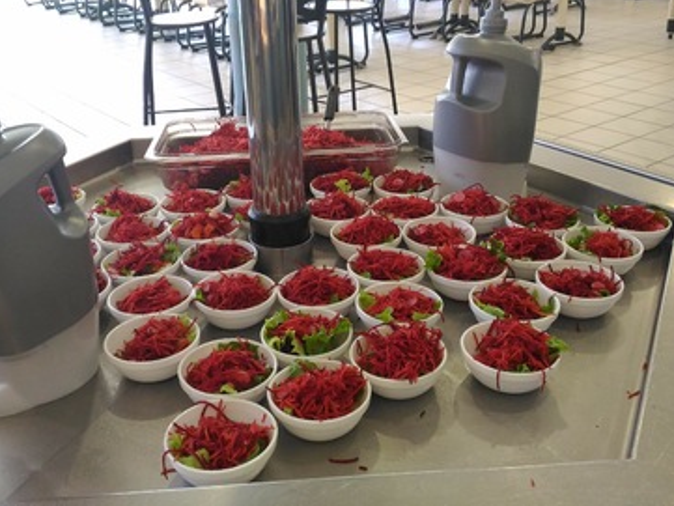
> Q: distance between point (133,391) and the dispenser bottle seen at (4,256)?
About 8.4 in.
> Estimate depth: the bowl of shredded beet salad seen at (219,443).
About 36.4 in.
> Please give distance of the white ceramic bowl seen at (238,417) from the bowl of shredded beet salad seen at (219,443).
About 2.1 in.
> Depth to point (628,383), please.
About 41.4 in.
